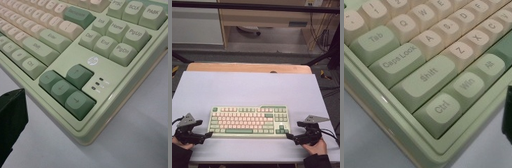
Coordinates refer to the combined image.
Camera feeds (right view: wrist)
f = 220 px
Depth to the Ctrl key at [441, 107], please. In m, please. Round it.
0.12 meters.
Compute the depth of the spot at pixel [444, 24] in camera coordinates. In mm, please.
154 millimeters.
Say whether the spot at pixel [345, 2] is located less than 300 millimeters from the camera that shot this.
Yep.
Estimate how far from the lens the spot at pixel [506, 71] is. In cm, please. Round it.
15 centimeters.
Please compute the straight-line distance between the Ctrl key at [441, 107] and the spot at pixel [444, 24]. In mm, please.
63 millimeters.
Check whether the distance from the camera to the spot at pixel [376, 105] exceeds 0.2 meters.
Nope.
